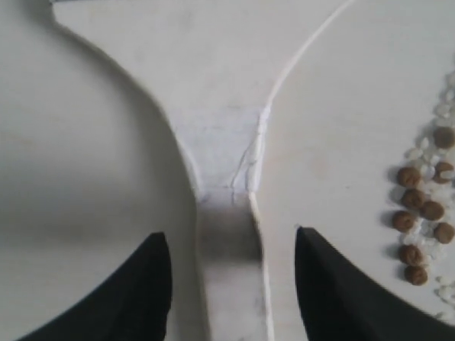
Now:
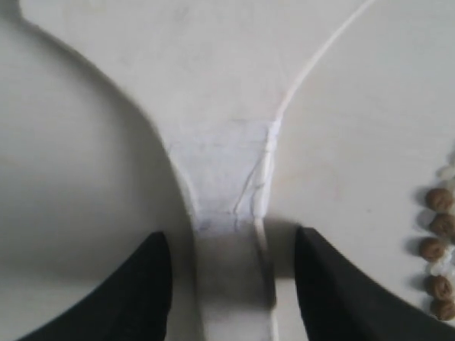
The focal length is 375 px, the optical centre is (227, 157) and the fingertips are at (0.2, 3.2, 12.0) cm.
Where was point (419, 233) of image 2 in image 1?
[392, 207]
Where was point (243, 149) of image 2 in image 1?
[238, 131]
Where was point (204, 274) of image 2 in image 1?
[205, 241]
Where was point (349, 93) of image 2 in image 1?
[328, 84]
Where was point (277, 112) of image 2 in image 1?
[267, 100]
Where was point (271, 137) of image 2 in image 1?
[262, 121]
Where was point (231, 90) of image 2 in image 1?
[228, 80]
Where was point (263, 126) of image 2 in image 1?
[255, 111]
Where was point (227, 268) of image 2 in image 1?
[225, 236]
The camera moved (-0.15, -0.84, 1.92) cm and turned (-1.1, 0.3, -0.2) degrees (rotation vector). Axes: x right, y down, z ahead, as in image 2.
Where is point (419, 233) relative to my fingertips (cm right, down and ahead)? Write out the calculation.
Match in image 1: (392, 207)
Lens distortion: small
With the camera's turn undone = (392, 207) rotated by (1.1, -0.3, 0.2) degrees = (389, 200)
Parallax in y = 200 − 233 = -33 px
Pixels from centre = 200 − 157 = 43 px
Depth = (focal length × move down − pixels from centre × move ahead) / parallax = (375 × (-0.84) − 43 × 1.92) / (-33) = (-315 − 82.56) / (-33) = -397.56 / (-33) = 12.0 cm
Right of the camera = (x − centre x) × depth / focal length = (419 − 227) × 12.0 / 375 = 6.1 cm
Down from the camera = (y − centre y) × depth / focal length = (233 − 157) × 12.0 / 375 = 2.4 cm
Offset = (right, down, depth) − fingertips = (6.1, 2.4, 12.0) − (0.2, 3.2, 12.0) = (5.9, -0.8, 0.0) cm
Between the fingers? no
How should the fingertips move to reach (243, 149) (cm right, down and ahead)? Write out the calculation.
Match in image 1: (238, 131)
Lens distortion: small
With the camera's turn undone = (238, 131) rotated by (1.1, -0.3, 0.2) degrees = (236, 124)
Parallax in y = 124 − 149 = -25 px
Pixels from centre = 124 − 157 = -33 px
Depth = (focal length × move down − pixels from centre × move ahead) / parallax = (375 × (-0.84) − (-33) × 1.92) / (-25) = (-315 − (-63.36)) / (-25) = -251.64 / (-25) = 10.1 cm
Right of the camera = (x − centre x) × depth / focal length = (243 − 227) × 10.1 / 375 = 0.4 cm
Down from the camera = (y − centre y) × depth / focal length = (149 − 157) × 10.1 / 375 = -0.2 cm
Offset = (right, down, depth) − fingertips = (0.4, -0.2, 10.1) − (0.2, 3.2, 12.0) = (0.2, -3.4, -1.9) cm
Between the fingers? no
